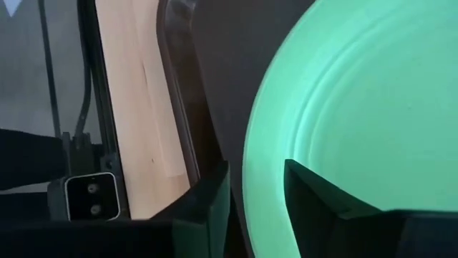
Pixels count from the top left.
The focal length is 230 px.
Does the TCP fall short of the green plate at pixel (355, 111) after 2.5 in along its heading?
No.
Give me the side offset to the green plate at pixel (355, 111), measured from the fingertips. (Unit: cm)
Best guess: 6.5 cm to the right.
